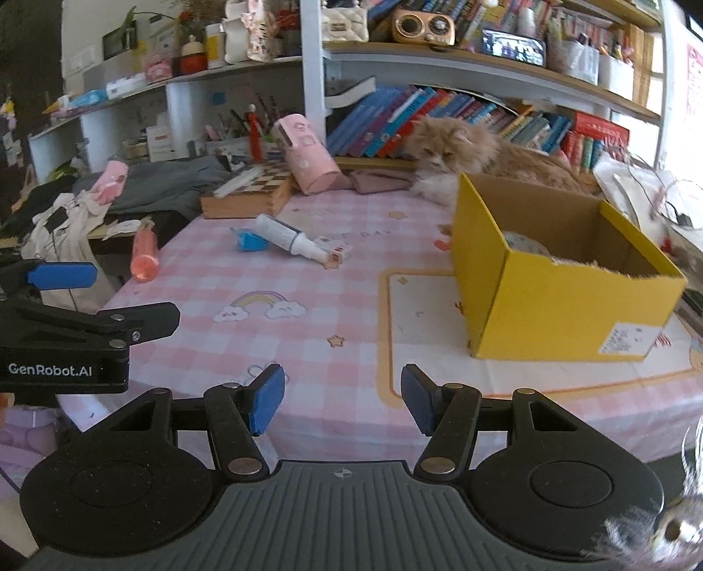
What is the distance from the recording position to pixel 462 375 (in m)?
0.27

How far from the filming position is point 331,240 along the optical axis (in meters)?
0.45

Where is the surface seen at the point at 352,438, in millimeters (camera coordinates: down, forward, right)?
(118, 248, 10)

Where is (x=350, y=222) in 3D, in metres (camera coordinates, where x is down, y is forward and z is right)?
(-0.114, 0.533, 0.018)

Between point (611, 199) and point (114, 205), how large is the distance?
105.8 centimetres

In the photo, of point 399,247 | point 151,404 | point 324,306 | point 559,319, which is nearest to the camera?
point 151,404

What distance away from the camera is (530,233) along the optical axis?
0.41 meters

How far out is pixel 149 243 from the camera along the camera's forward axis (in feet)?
1.37

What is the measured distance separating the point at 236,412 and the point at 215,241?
46.3 cm

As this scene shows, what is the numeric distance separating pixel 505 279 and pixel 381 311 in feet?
0.48

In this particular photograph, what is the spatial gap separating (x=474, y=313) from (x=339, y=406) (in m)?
0.15

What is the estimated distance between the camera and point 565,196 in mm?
363

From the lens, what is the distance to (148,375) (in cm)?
27.2

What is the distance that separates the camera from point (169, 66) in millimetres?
634

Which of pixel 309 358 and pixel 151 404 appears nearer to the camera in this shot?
pixel 151 404

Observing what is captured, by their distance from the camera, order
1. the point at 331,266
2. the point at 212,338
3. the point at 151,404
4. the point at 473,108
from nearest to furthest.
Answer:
the point at 151,404 → the point at 212,338 → the point at 331,266 → the point at 473,108

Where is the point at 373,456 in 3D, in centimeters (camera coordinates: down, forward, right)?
(14.2, 25.9, 2.9)

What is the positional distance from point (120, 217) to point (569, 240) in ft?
2.71

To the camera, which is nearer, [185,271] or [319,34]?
[185,271]

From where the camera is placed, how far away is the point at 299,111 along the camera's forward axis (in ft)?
2.81

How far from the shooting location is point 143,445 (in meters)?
0.06

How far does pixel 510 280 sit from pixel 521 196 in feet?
0.73

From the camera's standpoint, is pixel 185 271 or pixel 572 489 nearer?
pixel 572 489
